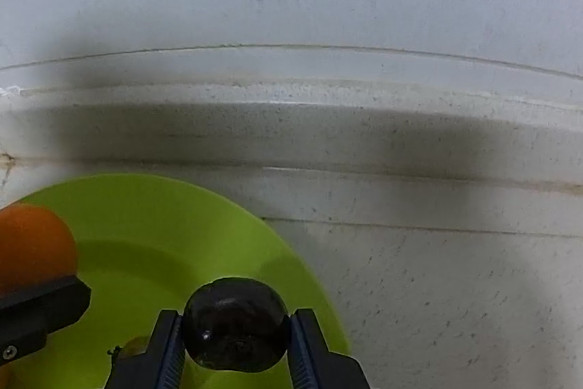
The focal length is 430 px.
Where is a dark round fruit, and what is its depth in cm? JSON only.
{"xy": [235, 323], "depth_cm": 11.0}
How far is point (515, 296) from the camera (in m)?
0.154
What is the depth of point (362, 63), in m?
0.163
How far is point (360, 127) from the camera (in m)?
0.176
